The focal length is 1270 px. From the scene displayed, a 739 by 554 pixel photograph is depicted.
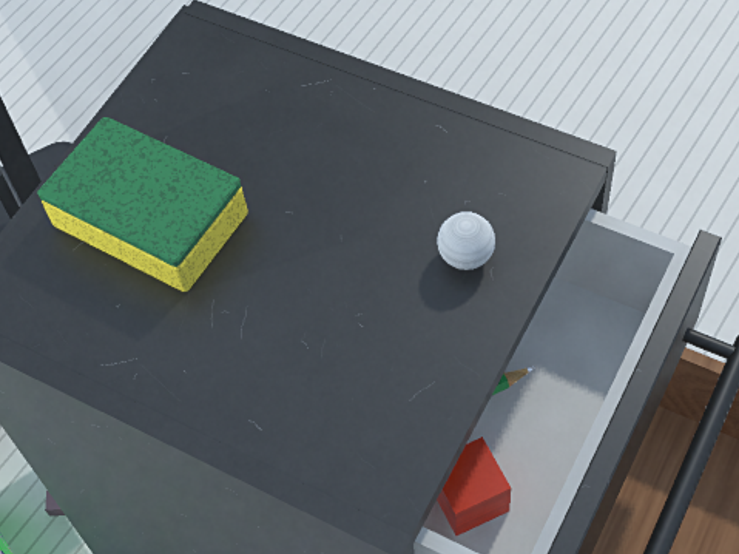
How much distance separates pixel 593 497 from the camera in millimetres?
585

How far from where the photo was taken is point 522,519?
0.669 meters

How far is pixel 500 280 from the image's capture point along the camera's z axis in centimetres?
63.3

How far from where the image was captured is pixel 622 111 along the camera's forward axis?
1.336m

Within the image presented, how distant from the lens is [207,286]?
643 millimetres

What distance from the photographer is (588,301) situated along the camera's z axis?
0.736 m

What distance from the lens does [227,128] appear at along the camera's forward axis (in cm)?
69.6

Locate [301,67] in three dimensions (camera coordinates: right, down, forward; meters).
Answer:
(-0.038, -0.119, 0.717)

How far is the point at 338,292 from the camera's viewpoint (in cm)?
63.6

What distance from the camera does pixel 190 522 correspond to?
0.697m
